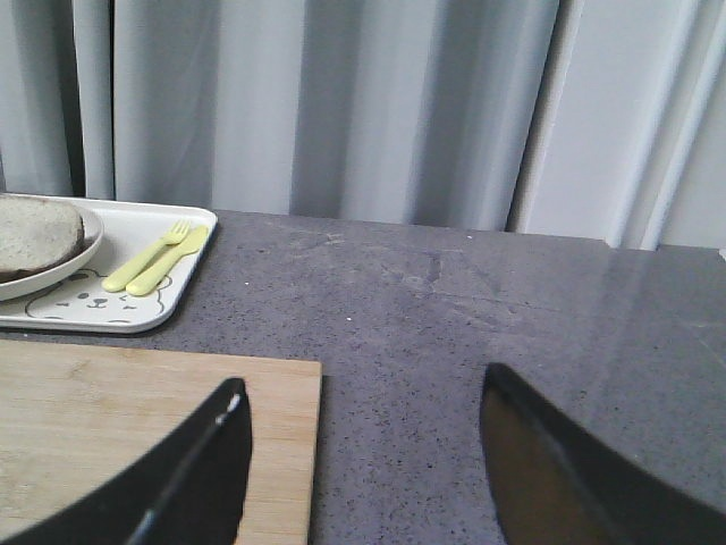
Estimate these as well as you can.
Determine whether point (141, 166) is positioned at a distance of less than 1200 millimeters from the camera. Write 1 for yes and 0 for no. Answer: 1
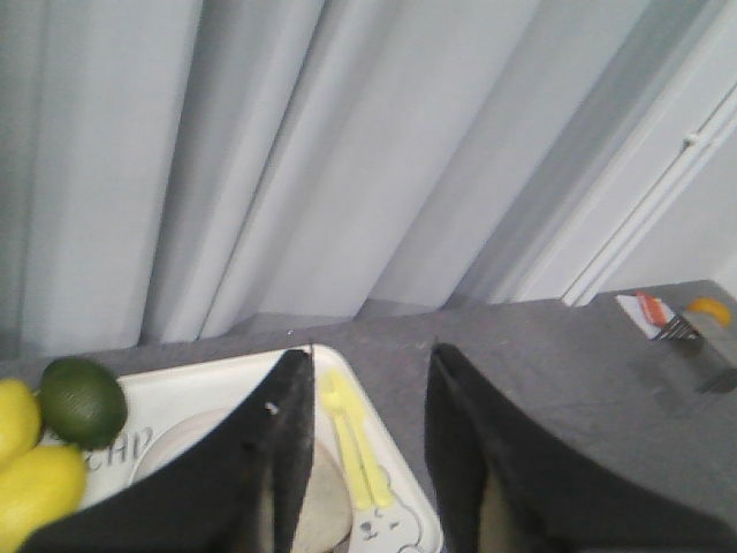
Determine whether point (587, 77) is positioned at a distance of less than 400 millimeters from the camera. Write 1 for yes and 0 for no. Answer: 0
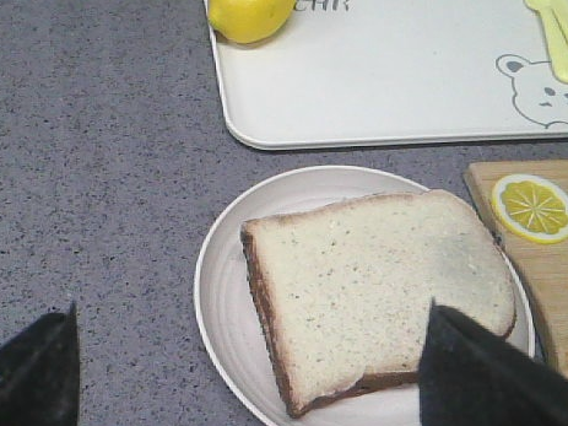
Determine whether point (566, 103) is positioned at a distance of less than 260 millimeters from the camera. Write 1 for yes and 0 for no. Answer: 0
